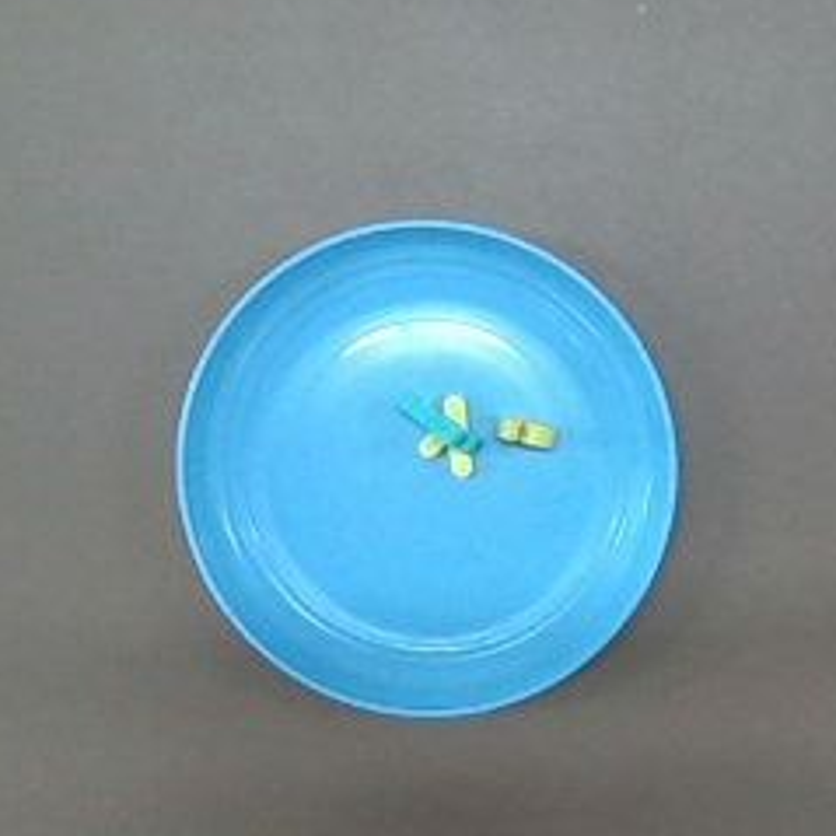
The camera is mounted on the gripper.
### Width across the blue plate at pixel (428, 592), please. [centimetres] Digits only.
19.6

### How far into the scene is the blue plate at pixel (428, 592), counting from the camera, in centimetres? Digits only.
55.9

